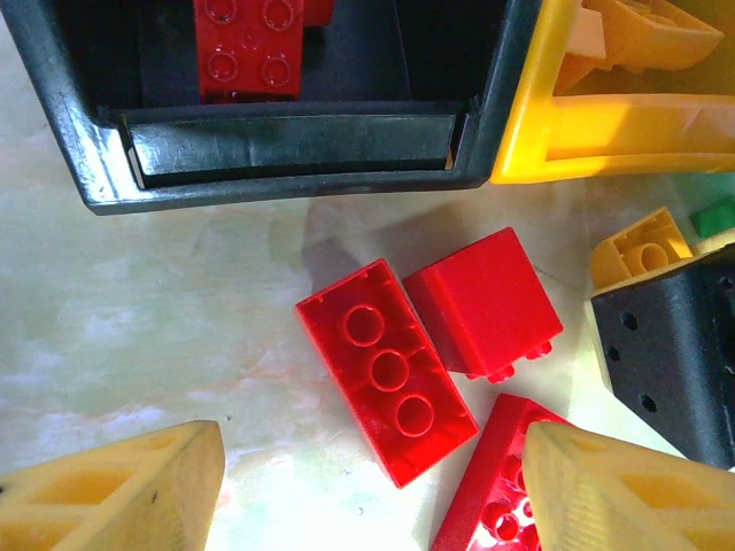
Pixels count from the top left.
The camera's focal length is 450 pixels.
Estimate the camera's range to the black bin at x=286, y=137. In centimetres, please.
Estimated at 12.4 cm.
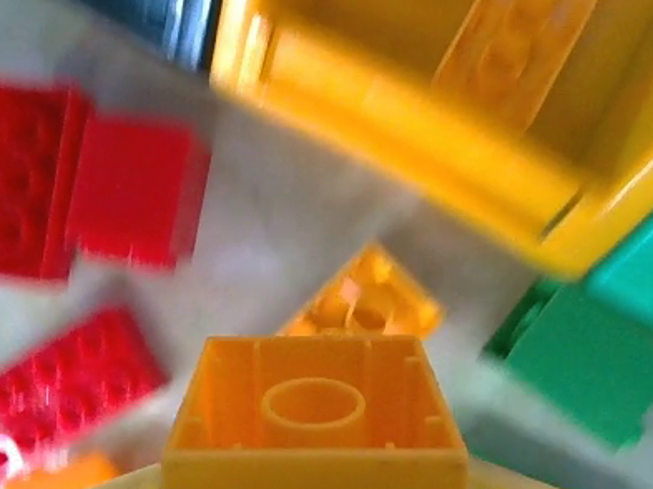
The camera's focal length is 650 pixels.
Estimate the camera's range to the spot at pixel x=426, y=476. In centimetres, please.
Estimated at 6.7 cm.
